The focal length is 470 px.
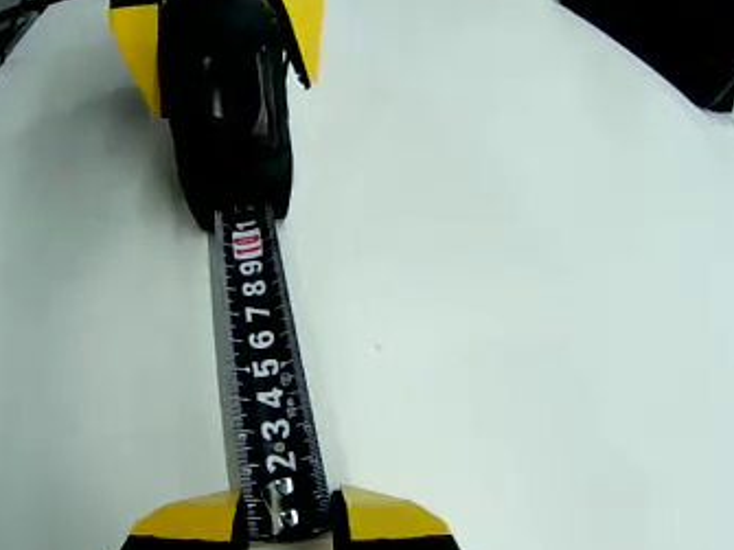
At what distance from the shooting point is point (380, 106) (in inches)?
9.56

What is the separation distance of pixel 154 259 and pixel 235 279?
0.134 feet

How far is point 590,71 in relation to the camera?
0.315 metres

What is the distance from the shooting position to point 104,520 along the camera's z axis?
0.353 ft

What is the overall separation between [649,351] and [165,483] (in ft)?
0.604

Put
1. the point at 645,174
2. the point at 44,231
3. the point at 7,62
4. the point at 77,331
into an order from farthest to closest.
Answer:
1. the point at 7,62
2. the point at 645,174
3. the point at 44,231
4. the point at 77,331

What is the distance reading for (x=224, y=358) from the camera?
0.478ft

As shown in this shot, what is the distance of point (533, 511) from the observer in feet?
0.412

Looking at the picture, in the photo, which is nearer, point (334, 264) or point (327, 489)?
point (327, 489)

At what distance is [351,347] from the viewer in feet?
0.505

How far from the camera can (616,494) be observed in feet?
0.426

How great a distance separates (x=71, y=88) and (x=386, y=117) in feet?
0.681

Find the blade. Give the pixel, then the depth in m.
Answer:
(264,373), 0.136 m

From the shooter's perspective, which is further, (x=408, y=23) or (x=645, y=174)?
(x=408, y=23)

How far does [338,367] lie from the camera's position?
149 millimetres

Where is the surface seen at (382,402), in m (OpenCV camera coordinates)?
(0.006, 0.040, 0.143)

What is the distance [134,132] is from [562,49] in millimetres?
331

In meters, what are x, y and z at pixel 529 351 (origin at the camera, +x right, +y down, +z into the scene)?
(0.059, 0.027, 0.160)
